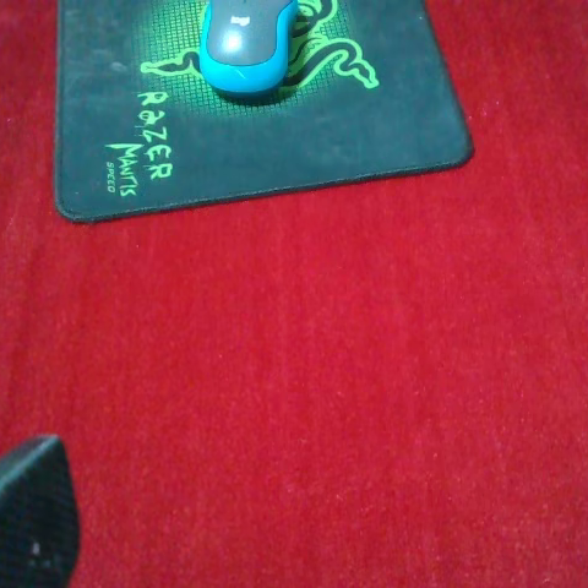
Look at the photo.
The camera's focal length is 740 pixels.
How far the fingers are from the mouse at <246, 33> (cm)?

38.3 cm

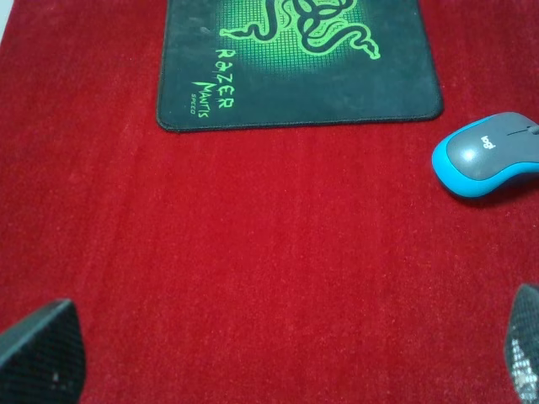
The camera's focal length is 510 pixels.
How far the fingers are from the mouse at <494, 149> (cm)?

30.3 cm

